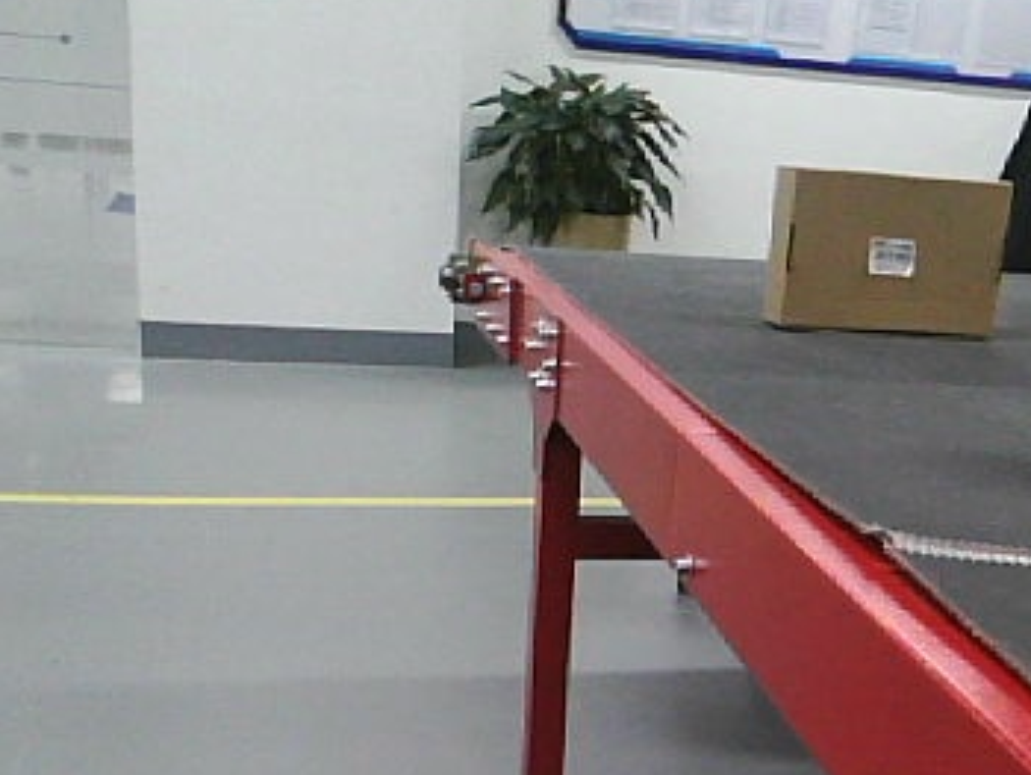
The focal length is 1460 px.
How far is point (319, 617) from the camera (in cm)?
259.0
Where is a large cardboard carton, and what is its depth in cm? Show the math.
Pixel: (873, 249)
Edge pixels: (772, 245), (1001, 263)
Span in the image = sqrt((1001 - 772)^2 + (263 - 245)^2) = 230 px
Real span ≈ 17.5 cm
Depth = focal length * real span / span in the image = 1460 * 17.5 / 230 = 111.1 cm
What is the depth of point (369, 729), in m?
2.196
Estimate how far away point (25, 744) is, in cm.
206.7
